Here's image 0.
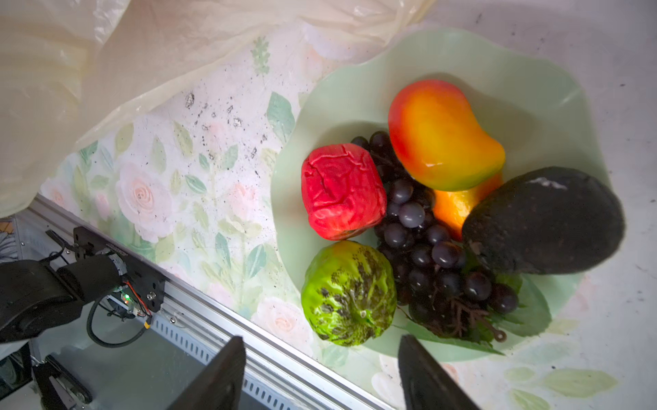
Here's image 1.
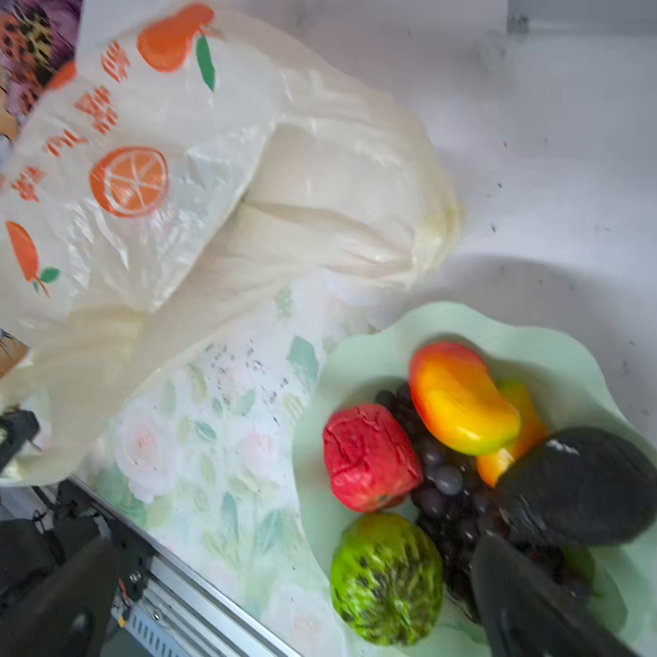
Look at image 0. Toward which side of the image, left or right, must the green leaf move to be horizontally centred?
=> Left
